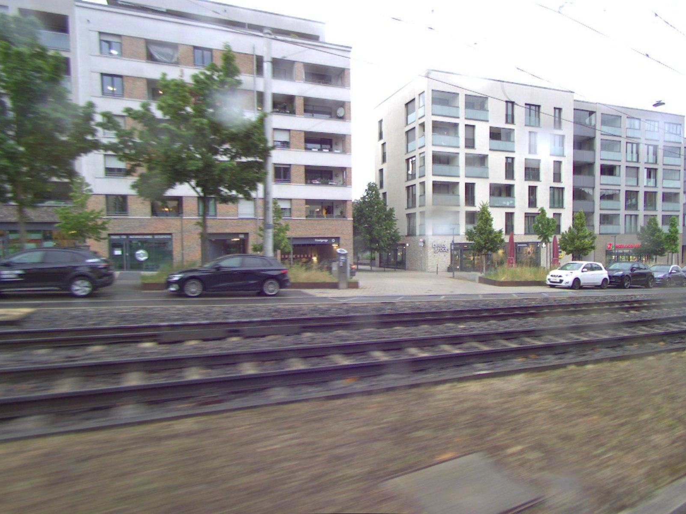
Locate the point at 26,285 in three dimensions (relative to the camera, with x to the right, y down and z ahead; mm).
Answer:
(-9501, 821, 13095)

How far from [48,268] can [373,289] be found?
11.5 meters

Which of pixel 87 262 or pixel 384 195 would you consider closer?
pixel 87 262

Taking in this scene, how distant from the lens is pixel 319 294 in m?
16.0

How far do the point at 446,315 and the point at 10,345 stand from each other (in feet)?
25.3

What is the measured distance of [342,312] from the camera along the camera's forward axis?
1068 cm

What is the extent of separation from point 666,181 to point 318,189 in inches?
1857

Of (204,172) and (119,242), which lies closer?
(204,172)

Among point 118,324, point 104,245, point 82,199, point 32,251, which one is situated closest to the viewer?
point 118,324

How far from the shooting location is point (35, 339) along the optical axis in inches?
241

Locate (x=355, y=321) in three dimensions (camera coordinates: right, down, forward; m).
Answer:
(0.30, 1.46, 9.95)

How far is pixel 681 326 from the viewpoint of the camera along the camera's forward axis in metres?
9.39

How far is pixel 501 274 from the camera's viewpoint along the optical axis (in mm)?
24890

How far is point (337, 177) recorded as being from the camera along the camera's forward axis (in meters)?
40.7

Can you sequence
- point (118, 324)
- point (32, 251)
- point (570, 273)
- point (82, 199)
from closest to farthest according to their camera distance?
1. point (118, 324)
2. point (32, 251)
3. point (570, 273)
4. point (82, 199)

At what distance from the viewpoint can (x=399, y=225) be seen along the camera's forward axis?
47316 mm

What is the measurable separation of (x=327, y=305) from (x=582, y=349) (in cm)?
716

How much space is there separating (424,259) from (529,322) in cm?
3335

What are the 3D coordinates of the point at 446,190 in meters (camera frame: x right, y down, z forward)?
(11.03, -6.86, 44.75)

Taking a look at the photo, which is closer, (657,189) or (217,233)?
(217,233)

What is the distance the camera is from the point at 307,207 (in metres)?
40.3

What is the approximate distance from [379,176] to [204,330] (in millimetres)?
47475

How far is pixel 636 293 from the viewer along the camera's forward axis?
17.8 m
